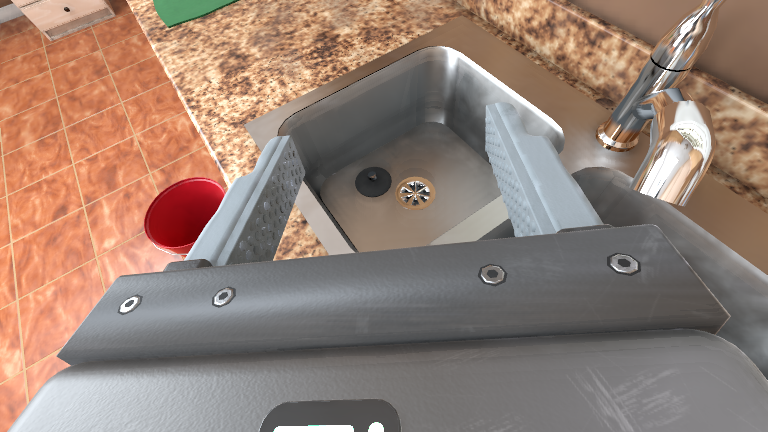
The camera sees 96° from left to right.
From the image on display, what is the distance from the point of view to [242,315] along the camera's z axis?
63mm

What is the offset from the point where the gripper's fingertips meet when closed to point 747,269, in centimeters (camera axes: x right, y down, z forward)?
(45.9, 10.0, 29.1)

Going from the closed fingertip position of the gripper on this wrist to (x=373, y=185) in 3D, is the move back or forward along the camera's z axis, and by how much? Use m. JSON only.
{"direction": "forward", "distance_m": 0.601}

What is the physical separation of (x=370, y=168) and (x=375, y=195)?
0.242 ft

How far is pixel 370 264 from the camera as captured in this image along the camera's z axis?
0.218 ft

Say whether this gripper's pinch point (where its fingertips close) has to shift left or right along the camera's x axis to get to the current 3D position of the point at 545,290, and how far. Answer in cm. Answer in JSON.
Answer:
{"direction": "right", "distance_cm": 2.4}

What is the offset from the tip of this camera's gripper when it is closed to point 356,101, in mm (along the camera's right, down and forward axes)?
(-57, -196, 544)

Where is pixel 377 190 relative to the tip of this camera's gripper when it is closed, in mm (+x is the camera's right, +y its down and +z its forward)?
(-16, -23, 596)

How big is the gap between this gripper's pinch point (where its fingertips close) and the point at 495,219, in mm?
383

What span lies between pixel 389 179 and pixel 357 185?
71 millimetres

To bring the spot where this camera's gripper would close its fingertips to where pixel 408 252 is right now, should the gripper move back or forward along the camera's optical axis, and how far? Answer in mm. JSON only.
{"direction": "back", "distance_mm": 82}

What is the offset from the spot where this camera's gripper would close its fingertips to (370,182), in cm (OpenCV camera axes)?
(-3.1, -4.1, 60.6)

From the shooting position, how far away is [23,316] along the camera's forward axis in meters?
1.470

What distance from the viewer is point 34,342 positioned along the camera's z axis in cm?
140.9

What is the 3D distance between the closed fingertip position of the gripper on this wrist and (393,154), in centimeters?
66.0

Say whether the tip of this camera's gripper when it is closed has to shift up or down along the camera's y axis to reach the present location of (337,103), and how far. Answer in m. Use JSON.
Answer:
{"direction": "up", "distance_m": 0.185}

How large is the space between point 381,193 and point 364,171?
0.071 m

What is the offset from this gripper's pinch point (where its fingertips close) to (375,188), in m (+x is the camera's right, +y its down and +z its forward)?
(-0.020, -0.027, 0.598)

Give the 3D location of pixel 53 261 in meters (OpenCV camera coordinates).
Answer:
(-1.517, 0.209, 1.595)

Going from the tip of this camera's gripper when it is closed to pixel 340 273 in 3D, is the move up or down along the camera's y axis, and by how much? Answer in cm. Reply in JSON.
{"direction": "down", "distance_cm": 4.3}
